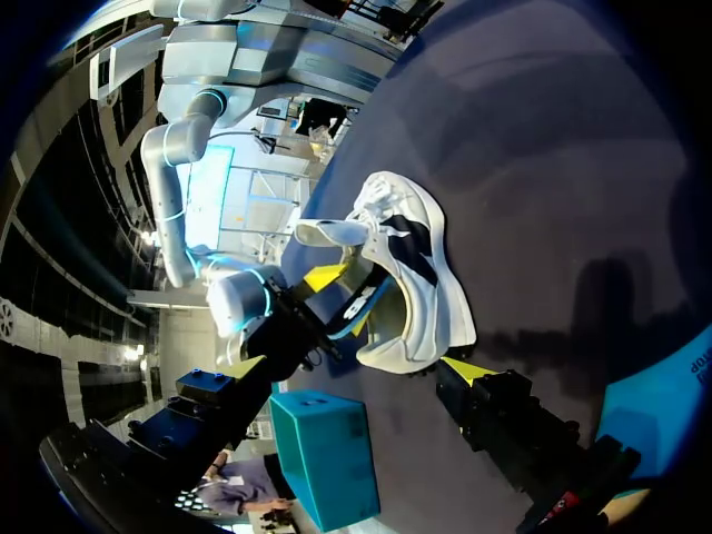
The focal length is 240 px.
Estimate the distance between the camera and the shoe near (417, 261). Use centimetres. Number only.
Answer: 23.9
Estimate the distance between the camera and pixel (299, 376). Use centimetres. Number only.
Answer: 79.8
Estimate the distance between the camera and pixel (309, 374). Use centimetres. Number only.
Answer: 69.4
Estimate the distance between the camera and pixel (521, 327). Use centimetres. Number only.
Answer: 18.1
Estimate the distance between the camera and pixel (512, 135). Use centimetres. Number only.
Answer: 18.3
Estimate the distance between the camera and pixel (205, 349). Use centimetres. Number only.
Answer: 554.2
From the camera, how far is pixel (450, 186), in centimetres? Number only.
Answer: 27.0
